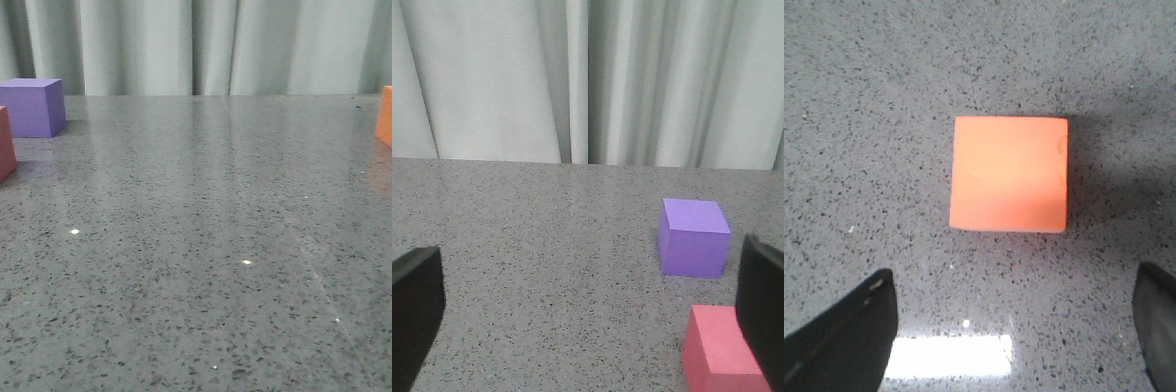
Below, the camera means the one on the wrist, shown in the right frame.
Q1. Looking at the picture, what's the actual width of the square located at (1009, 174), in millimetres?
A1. about 60 mm

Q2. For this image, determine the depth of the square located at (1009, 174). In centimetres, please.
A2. about 21.1 cm

